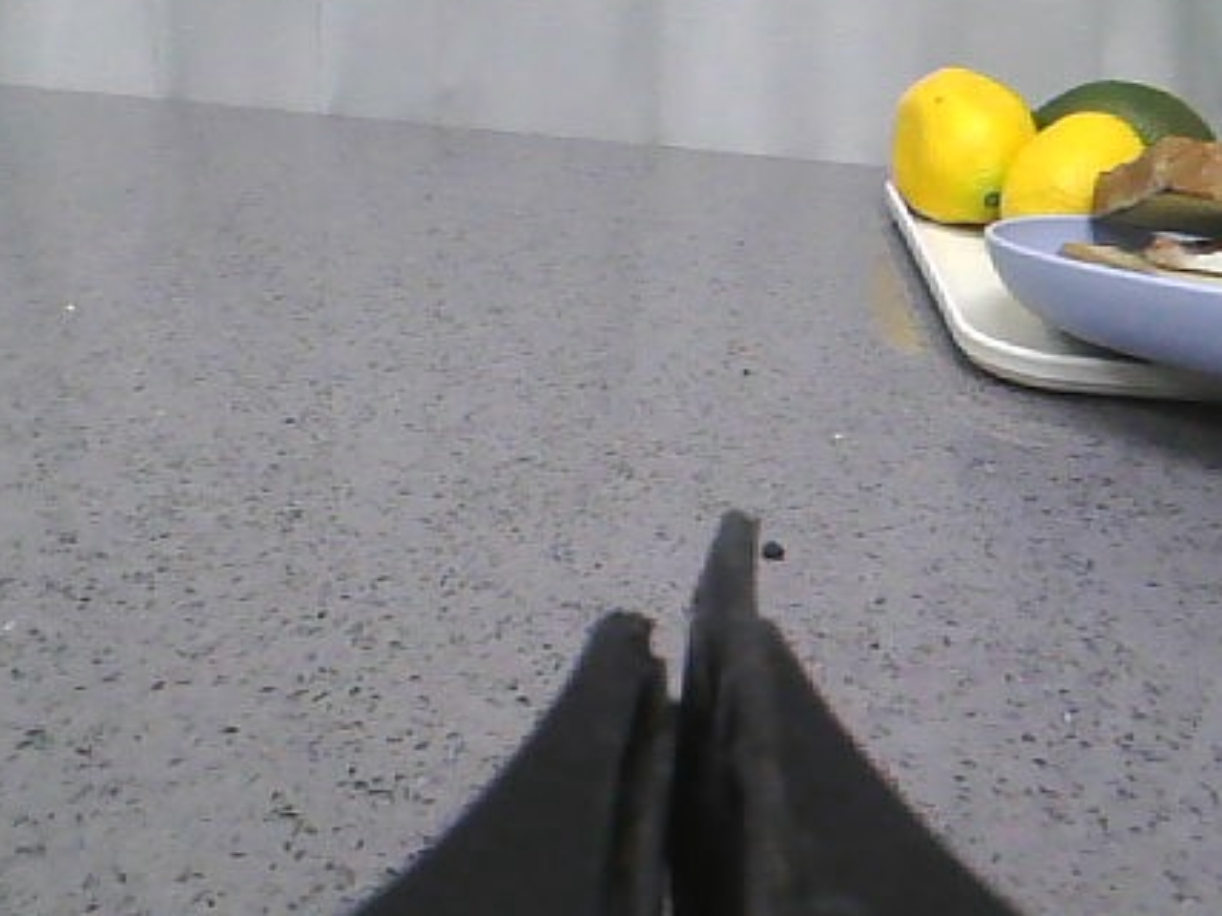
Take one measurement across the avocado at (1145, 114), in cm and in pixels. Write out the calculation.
True size ~ 7.2 cm
Edges: (1050, 99), (1209, 124)
Apparent size = sqrt((1209 - 1050)**2 + (124 - 99)**2) = 161 px
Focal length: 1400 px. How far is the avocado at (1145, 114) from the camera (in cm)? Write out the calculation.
Distance from the camera = focal length * true size / apparent size = 1400 * 7.2 / 161 = 62.6 cm
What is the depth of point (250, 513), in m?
0.34
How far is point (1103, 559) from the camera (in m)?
0.36
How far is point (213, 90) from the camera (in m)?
0.78
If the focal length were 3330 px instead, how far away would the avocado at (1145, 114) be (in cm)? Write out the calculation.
Distance from the camera = focal length * true size / apparent size = 3330 * 7.2 / 161 = 148.9 cm
